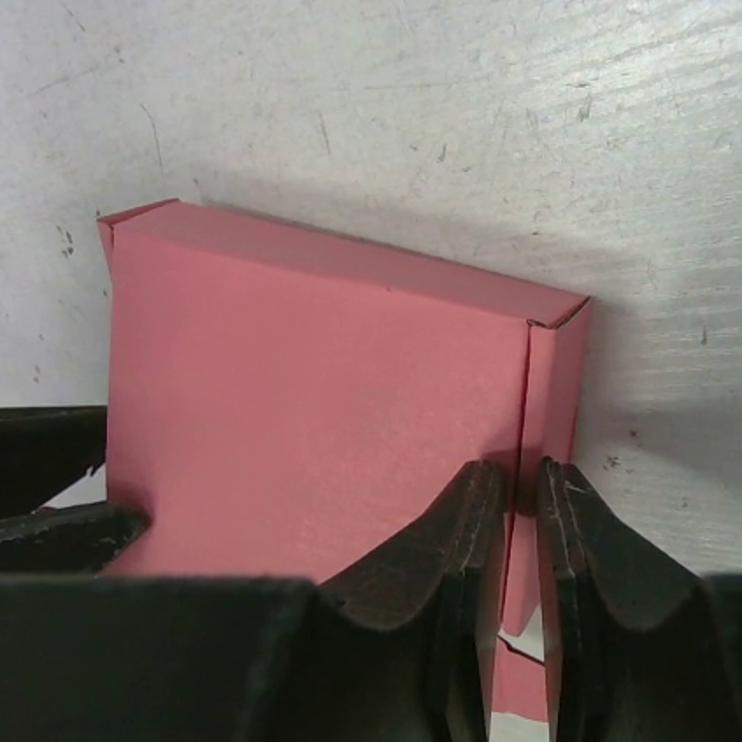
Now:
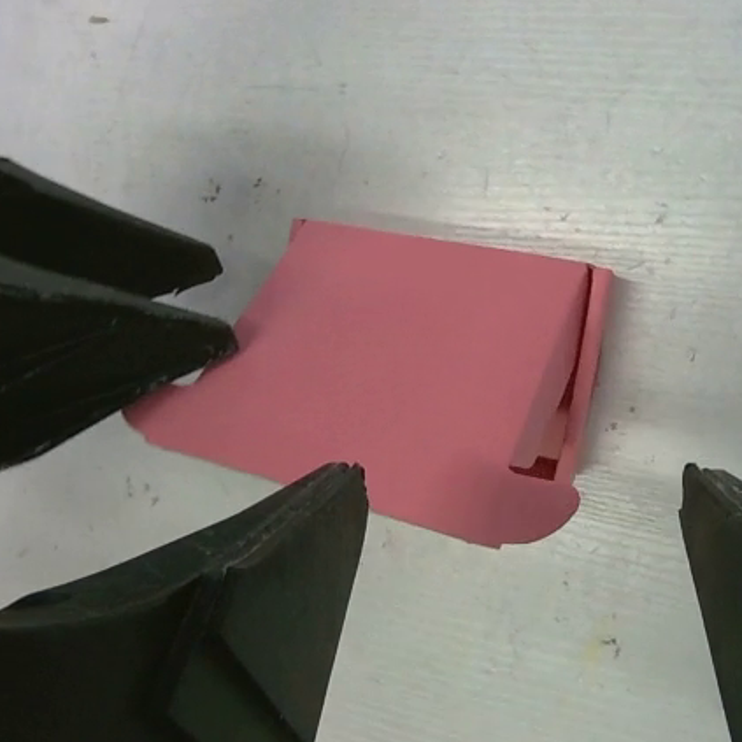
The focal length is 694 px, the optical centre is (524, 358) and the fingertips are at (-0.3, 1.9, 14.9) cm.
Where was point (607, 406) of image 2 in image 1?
[595, 433]
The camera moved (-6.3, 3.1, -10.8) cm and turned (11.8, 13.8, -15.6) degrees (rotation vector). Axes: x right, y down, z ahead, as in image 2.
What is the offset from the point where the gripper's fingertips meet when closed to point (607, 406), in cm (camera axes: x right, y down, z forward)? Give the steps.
Same point in image 1: (595, 433)
Lens distortion: small
With the camera's turn undone = (595, 433) rotated by (-11.8, -13.8, 15.6) degrees = (383, 577)
Shift in x = 383 - 607 = -224 px
Pixels from centre = 383 - 524 = -141 px
Depth = (focal length * move right - pixels from centre * move ahead) / shift = (694 * (-6.3) - (-141) * (-10.8)) / (-224) = (-4372.2 - 1522.8) / (-224) = -5895 / (-224) = 26.3 cm
Right of the camera = (x - centre x) * depth / focal length = (607 - 524) * 26.3 / 694 = 3.1 cm
Down from the camera = (y - centre y) * depth / focal length = (406 - 358) * 26.3 / 694 = 1.8 cm
From the fingertips = (right, down, depth) - fingertips = (3.1, 1.8, 26.3) - (-0.3, 1.9, 14.9) = (3.4, -0.1, 11.4) cm
Between the fingers? no
